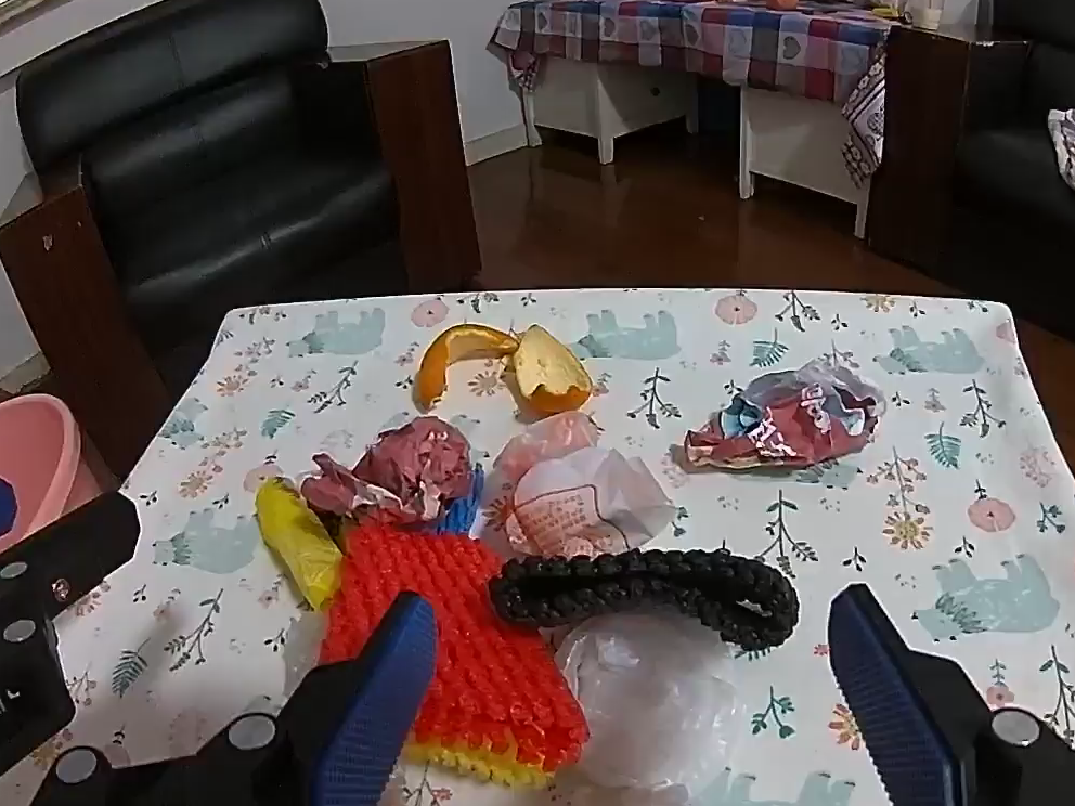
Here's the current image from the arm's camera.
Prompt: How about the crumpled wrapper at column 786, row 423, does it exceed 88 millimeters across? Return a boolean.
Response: False

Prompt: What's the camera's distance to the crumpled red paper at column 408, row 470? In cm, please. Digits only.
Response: 20.0

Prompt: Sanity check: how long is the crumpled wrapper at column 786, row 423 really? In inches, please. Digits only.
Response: 3.7

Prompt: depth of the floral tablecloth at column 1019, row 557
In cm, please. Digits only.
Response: 24.5

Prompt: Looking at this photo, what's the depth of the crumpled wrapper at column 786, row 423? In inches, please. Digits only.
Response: 11.1

